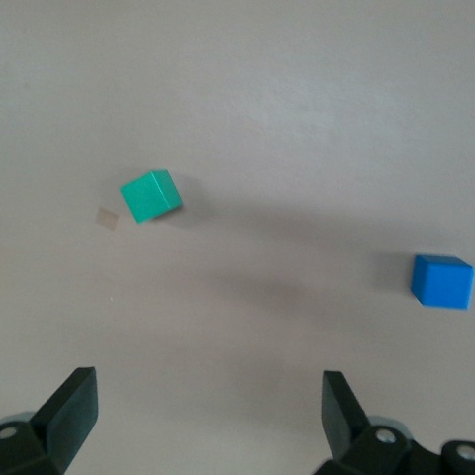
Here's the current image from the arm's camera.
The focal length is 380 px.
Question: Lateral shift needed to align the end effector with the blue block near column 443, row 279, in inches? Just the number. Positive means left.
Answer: -9.4

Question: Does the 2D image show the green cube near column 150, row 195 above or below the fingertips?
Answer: above

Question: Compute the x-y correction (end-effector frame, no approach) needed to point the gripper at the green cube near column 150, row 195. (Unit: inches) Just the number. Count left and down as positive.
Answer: [+3.5, -3.0]

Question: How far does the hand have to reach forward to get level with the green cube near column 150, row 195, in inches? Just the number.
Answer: 11.8

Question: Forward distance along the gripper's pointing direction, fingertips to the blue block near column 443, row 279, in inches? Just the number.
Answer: 10.0

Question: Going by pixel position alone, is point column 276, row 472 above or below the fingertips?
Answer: below

